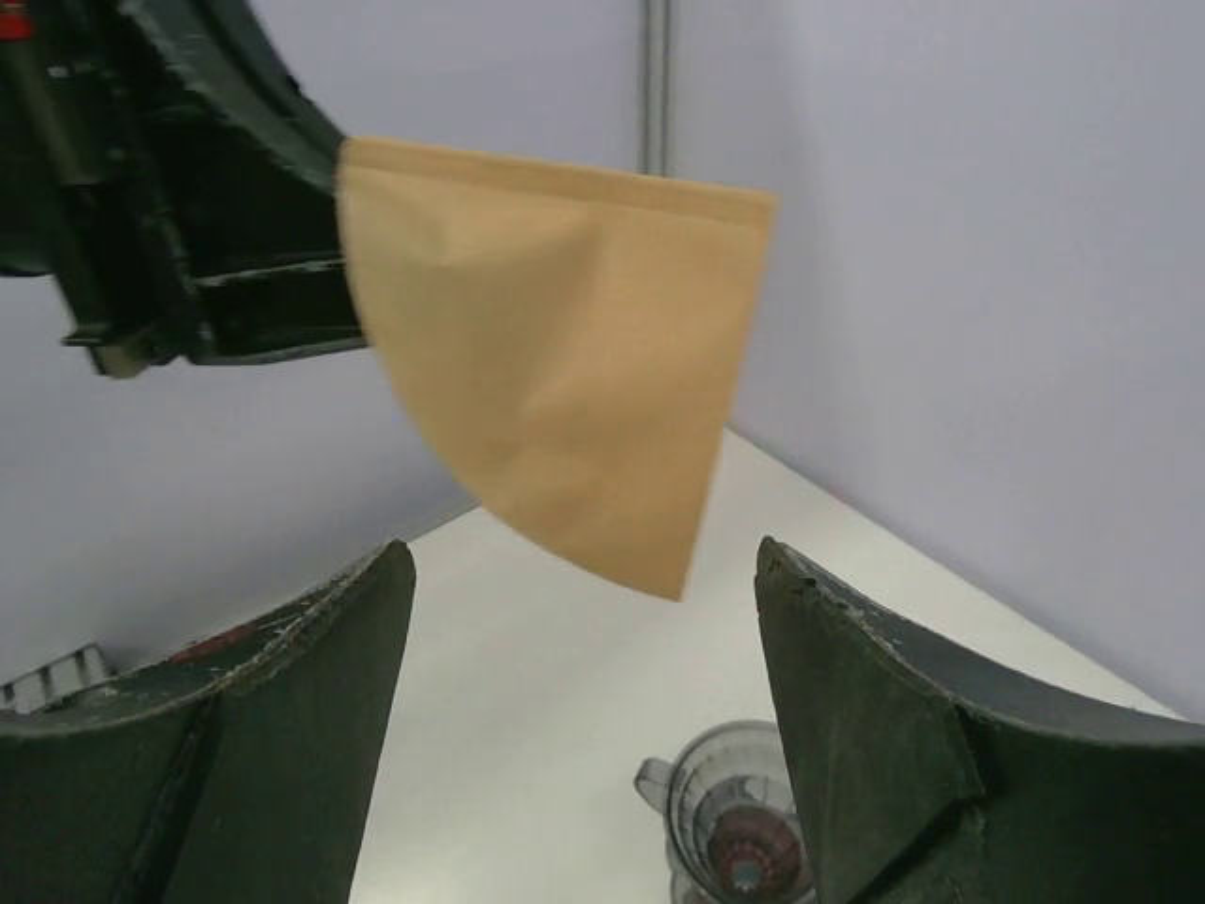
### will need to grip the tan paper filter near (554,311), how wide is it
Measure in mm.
102 mm

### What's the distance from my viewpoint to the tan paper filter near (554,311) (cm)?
19.6 cm

